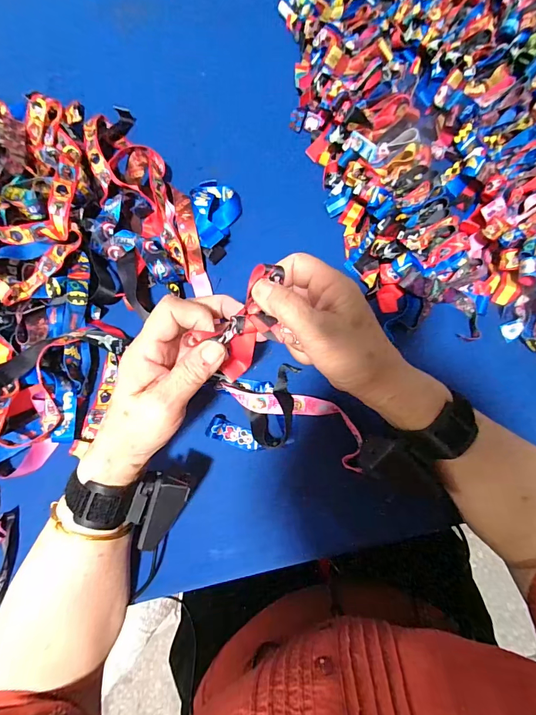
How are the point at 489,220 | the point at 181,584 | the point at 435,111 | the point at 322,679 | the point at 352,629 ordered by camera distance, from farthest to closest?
1. the point at 435,111
2. the point at 489,220
3. the point at 181,584
4. the point at 352,629
5. the point at 322,679

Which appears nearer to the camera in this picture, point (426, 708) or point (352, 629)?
point (426, 708)

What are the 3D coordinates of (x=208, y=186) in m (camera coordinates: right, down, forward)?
(-0.068, -0.197, 0.407)

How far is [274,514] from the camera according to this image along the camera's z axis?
1.128 feet

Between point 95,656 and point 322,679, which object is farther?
point 95,656

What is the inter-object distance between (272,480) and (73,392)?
8.46 inches

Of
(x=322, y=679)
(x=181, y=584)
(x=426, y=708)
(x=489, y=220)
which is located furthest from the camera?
(x=489, y=220)

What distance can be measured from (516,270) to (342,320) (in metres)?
0.252

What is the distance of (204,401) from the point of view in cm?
36.9

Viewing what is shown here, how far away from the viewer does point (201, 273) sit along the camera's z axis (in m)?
0.393

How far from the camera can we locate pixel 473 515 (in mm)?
296

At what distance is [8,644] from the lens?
0.880 feet

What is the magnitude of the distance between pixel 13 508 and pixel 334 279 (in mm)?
368

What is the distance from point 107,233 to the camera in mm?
382

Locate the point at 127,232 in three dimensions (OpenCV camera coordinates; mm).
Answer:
(-145, -129, 365)

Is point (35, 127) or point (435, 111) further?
point (435, 111)

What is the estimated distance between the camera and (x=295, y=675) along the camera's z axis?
25.5 centimetres

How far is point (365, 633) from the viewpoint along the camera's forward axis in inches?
10.80

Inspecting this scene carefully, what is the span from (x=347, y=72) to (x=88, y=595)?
607 mm

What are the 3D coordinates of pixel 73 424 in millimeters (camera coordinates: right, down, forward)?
(-191, 66, 346)

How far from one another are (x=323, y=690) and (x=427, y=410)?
8.13 inches

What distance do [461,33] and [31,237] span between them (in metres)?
0.568

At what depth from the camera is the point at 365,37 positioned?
43.9 centimetres
